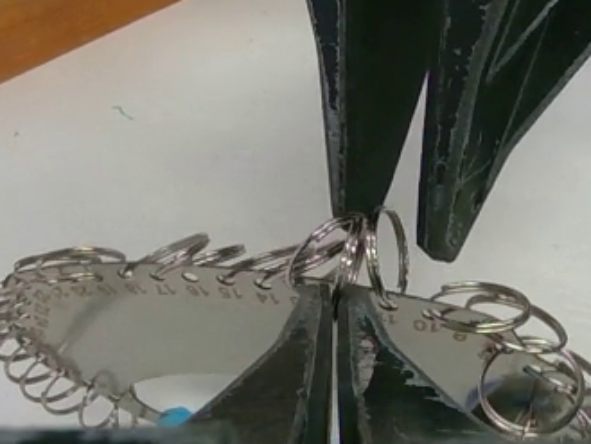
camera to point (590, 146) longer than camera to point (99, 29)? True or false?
False.
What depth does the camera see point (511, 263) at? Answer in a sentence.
The z-distance from the camera to point (511, 263) is 291 mm.
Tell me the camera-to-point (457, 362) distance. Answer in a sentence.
The camera sees point (457, 362) at a depth of 145 mm.
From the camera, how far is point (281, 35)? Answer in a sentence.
Seen from the camera, point (281, 35) lies at a depth of 406 mm.
